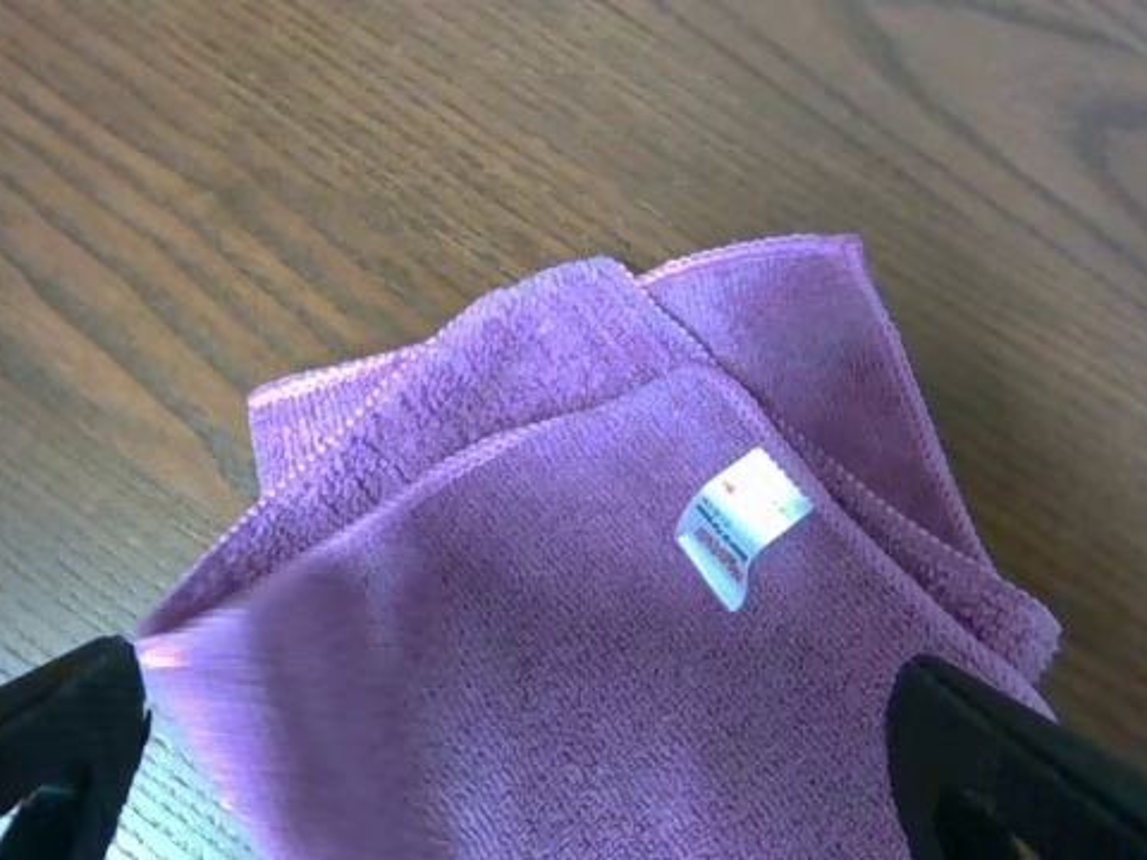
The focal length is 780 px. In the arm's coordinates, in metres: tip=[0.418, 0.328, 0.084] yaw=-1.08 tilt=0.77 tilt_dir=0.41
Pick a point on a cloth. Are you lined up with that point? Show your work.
Cloth: at (393, 586)
Going straight down, the gripper lands at: (482, 705)
Error right in the picture ≈ -0.021 m
Error up in the picture ≈ 0.025 m
Picture right, in the arm's axes = (cos(yaw), sin(yaw)) = (cos(-1.08), sin(-1.08)) = (0.471, -0.882)
Picture up, in the arm's axes = (-sin(yaw), cos(yaw)) = (0.882, 0.471)
Move = error right * picture right + error up * picture up = -0.021 * (0.471, -0.882) + 0.025 * (0.882, 0.471) = (0.012, 0.030) m
Goal = tip + move = (0.418, 0.328) + (0.012, 0.030) = (0.430, 0.358) m
Length of the move = sqrt(0.012^2 + 0.030^2) = 0.032 m
Lined up (within 0.02 m)? 0.032 >= 0.02, so no
